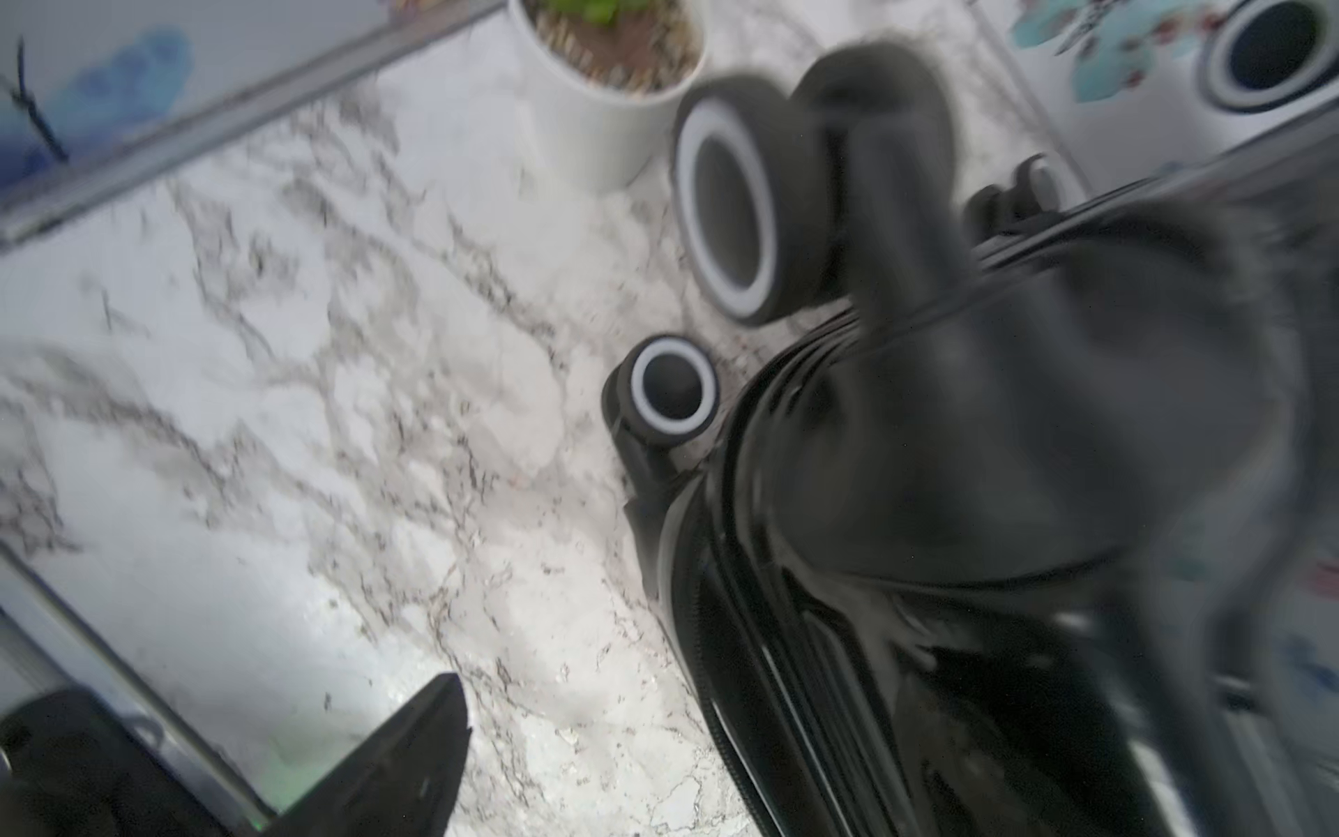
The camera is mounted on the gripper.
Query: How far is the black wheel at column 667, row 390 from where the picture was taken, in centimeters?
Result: approximately 22.2 cm
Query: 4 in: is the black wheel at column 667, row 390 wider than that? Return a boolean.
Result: false
